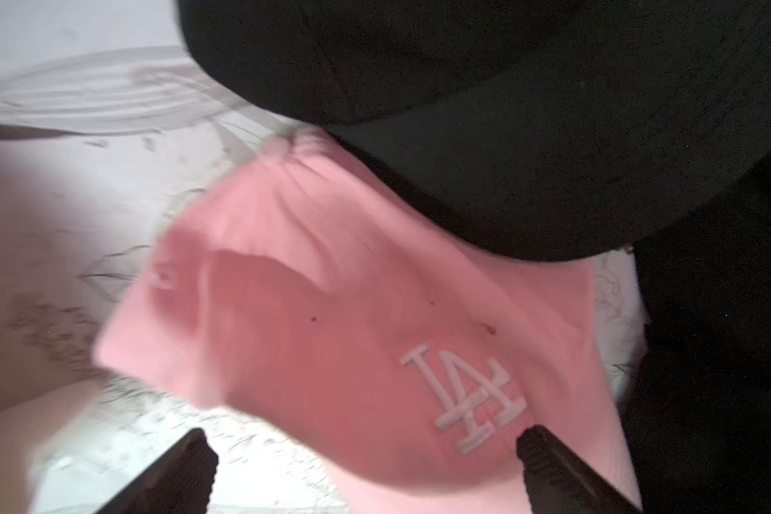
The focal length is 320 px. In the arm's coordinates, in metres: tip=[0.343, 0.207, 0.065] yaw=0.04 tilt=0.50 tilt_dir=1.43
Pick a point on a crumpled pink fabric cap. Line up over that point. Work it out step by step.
Crumpled pink fabric cap: pixel (336, 330)
Spot straight below the gripper: (362, 421)
Offset right in the image ≈ -0.009 m
Offset up in the image ≈ 0.026 m
Image right, in the arm's axes = (cos(yaw), sin(yaw)) = (cos(0.04), sin(0.04)) = (0.999, 0.040)
Image up, in the arm's axes = (-sin(yaw), cos(yaw)) = (-0.040, 0.999)
Move = offset right * image right + offset up * image up = -0.009 * (0.999, 0.040) + 0.026 * (-0.040, 0.999) = (-0.010, 0.026) m
Goal = tip + move = (0.343, 0.207) + (-0.010, 0.026) = (0.333, 0.233) m
Distance to move = sqrt((-0.010)^2 + 0.026^2) = 0.028 m
Lined up to begin with (within 0.02 m)? 0.028 >= 0.02, so no
